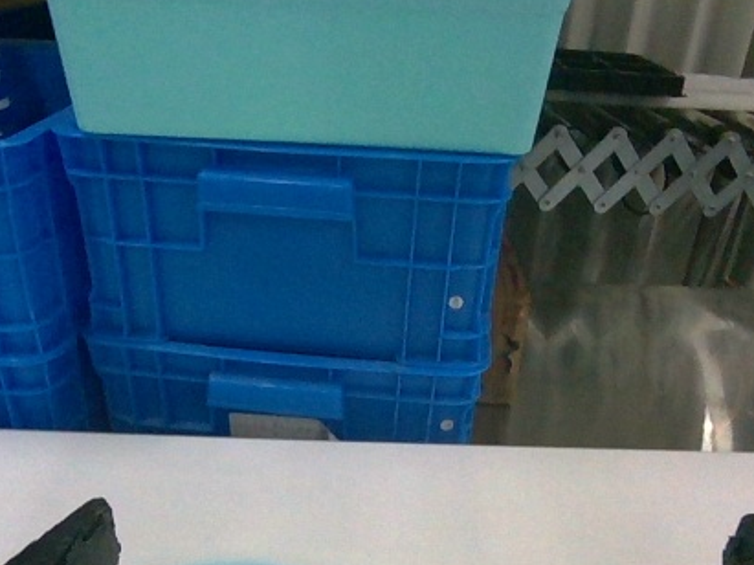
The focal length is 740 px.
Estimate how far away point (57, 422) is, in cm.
57.4
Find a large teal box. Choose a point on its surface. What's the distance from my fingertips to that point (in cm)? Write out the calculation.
Where the fingertips would meet: at (416, 530), depth ≈ 10.1 cm
Large teal box: at (180, 44), depth ≈ 44.6 cm
Ahead = object depth - fingertip depth = 44.6 - 10.1 = 34.5 cm
Right of the fingertips ≈ -11.2 cm
Down from the fingertips ≈ -21.7 cm
Total distance = sqrt(ahead^2 + right^2 + down^2) = sqrt(34.5^2 + (-11.2)^2 + (-21.7)^2) = 42.3 cm
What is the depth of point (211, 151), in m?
0.484
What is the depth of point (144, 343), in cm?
56.0
